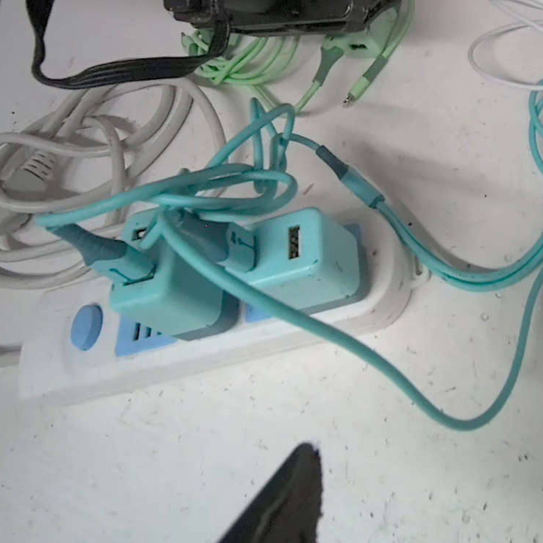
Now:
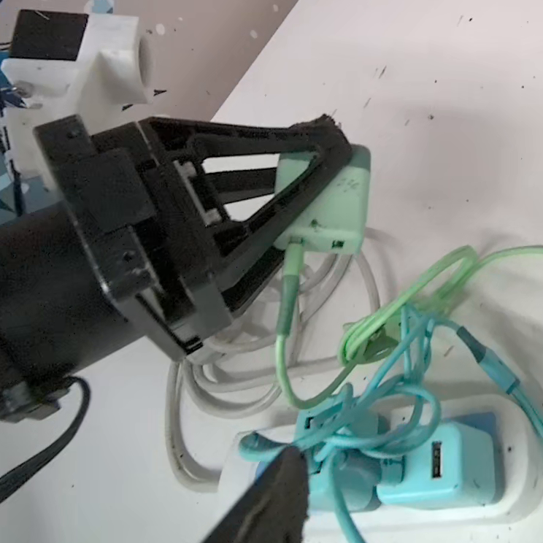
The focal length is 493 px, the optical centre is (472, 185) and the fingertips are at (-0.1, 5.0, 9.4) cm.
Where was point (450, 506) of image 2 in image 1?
[311, 303]
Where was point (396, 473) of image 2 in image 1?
[247, 257]
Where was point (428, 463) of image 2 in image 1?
[285, 246]
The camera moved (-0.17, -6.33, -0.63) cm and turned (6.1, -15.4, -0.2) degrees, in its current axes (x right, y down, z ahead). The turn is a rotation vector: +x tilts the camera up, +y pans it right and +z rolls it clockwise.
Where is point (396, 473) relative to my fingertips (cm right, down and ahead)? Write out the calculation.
Match in image 1: (247, 257)
Lens distortion: small, but non-square pixels can throw off triangulation
Estimated depth ~ 19.6 cm
Right of the camera ~ -3.0 cm
Down from the camera ~ 10.7 cm
Offset = (right, down, depth) - fingertips = (-3.0, 10.7, 19.6) - (-0.1, 5.0, 9.4) = (-2.9, 5.7, 10.2) cm
Between the fingers? no
